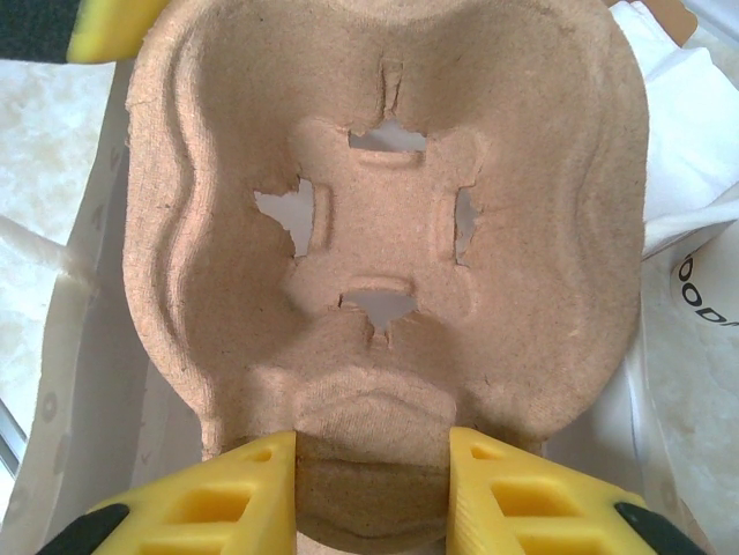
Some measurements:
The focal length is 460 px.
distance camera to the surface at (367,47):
0.102 metres.
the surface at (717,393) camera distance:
0.349 metres.
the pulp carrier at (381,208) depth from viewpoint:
0.130 metres.
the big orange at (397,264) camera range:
No big orange visible.
